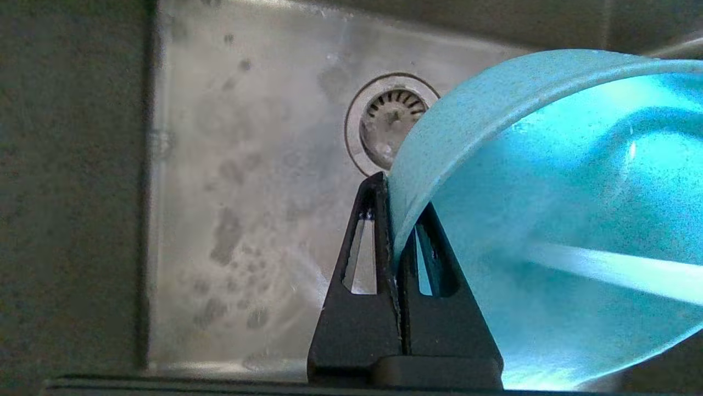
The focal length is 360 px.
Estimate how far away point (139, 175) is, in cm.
31.1
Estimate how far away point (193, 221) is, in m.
0.346
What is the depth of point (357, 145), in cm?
37.3
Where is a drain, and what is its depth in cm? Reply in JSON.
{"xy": [391, 102], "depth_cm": 37.4}
